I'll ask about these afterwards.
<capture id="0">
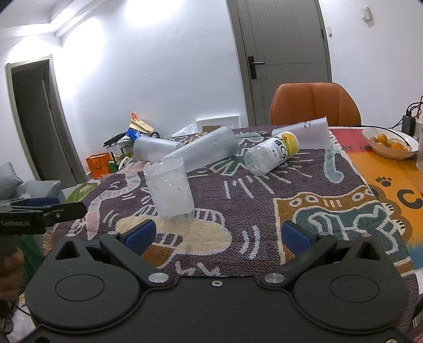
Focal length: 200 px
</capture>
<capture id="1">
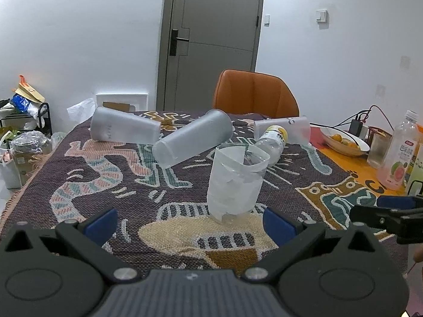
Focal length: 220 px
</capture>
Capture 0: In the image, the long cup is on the right.
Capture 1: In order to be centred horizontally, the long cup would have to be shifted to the right.
